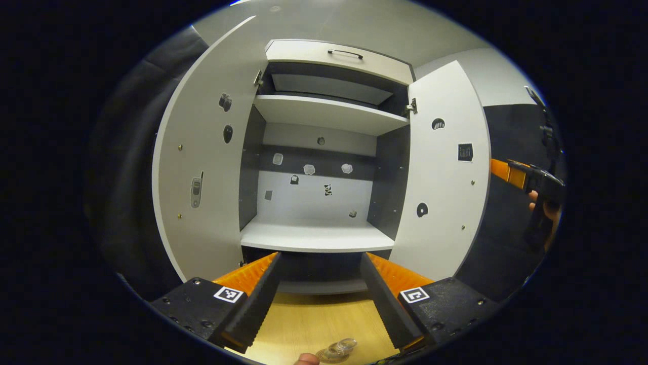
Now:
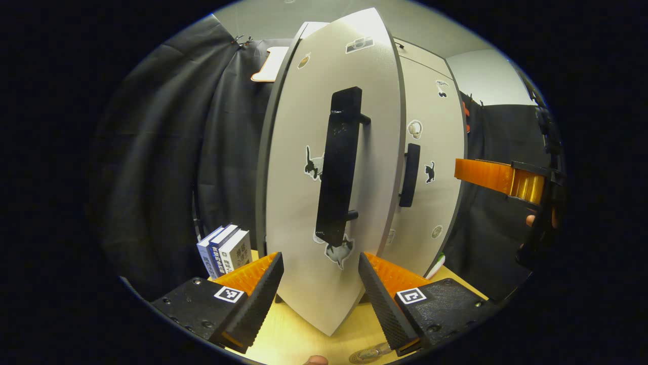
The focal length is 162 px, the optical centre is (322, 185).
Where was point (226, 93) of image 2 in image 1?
hidden
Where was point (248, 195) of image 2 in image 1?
hidden
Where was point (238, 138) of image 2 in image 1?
hidden
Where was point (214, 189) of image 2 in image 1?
hidden
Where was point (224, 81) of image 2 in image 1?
hidden
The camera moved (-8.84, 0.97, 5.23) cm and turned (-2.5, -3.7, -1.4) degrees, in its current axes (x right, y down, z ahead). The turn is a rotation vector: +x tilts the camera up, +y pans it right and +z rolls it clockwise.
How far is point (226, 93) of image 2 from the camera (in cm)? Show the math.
In image 1: hidden, so can't triangulate
Depth by eye: about 52.9 cm
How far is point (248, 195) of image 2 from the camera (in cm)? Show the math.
In image 1: hidden, so can't triangulate
Depth by eye: about 65.3 cm
